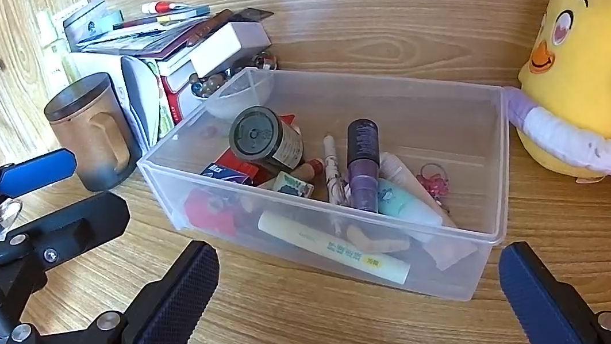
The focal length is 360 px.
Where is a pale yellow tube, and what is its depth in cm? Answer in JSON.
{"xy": [288, 230], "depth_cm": 21.9}
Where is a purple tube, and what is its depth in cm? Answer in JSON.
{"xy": [361, 132], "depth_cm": 28.7}
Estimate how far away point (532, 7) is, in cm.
31.8
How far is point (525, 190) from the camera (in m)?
0.278
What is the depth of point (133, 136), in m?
0.365
